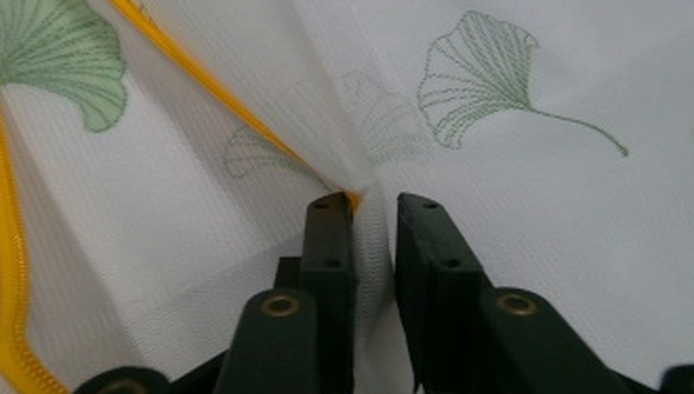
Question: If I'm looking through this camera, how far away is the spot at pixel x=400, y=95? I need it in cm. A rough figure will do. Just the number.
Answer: 13

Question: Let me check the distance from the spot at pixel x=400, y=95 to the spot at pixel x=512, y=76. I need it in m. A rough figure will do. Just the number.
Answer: 0.04

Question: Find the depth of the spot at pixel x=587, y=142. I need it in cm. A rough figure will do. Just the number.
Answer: 14

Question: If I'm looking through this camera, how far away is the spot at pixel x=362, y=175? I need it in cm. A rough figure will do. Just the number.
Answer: 10

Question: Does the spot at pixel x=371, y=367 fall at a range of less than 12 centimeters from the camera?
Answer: Yep

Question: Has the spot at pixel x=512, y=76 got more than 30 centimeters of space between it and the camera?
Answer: Nope

